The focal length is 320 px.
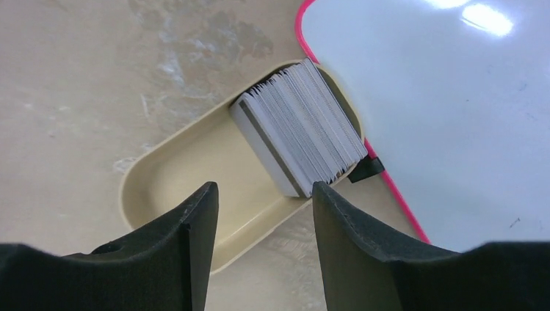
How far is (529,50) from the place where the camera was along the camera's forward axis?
8.21 inches

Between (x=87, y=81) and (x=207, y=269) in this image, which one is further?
(x=87, y=81)

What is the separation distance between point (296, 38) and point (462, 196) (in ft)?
0.635

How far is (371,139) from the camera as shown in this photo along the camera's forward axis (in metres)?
0.274

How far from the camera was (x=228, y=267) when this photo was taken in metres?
0.276

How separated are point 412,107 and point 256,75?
0.131 metres

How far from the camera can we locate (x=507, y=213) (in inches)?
9.72

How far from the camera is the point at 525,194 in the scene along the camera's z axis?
237 millimetres

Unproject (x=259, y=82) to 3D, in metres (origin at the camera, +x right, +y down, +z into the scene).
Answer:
(-0.012, -0.055, 0.240)

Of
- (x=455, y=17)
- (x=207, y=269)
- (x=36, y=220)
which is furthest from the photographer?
(x=36, y=220)

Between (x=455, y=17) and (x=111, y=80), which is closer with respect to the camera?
(x=455, y=17)

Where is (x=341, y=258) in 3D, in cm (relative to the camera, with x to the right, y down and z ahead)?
(1.9, 3.0, 9.3)

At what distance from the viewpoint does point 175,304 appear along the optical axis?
8.0 centimetres

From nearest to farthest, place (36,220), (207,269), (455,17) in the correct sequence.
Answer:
(207,269) → (455,17) → (36,220)

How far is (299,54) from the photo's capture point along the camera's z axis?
28.8cm

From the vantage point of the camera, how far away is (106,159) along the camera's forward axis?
0.255 meters

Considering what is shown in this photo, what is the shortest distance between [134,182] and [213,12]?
158mm

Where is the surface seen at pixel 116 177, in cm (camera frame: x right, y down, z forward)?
(-13.0, 1.8, 25.7)

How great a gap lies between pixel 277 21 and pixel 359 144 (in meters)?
0.135

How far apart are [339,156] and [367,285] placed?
0.170 m

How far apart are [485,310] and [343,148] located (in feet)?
0.657

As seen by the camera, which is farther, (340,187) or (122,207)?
(340,187)

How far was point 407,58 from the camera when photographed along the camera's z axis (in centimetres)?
24.0
